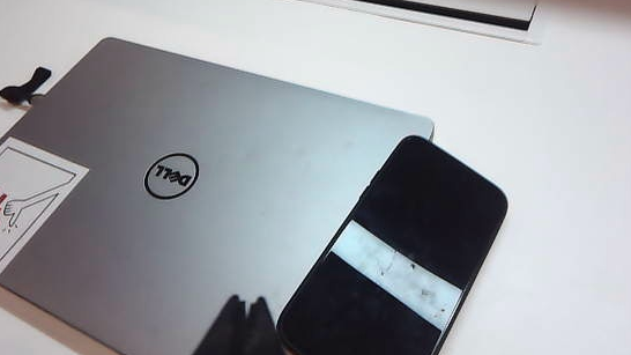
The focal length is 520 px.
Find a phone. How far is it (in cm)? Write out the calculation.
Location: (402, 261)
Endpoints: (336, 235), (455, 315)
Span in pixels = sqrt((455 - 336)^2 + (315 - 235)^2) = 143 px
True span: about 7.9 cm
Distance from the camera = focal length * true span / span in pixels = 520 * 7.9 / 143 = 28.7 cm
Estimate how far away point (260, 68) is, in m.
0.475
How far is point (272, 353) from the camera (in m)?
0.082
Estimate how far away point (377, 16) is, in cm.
50.2
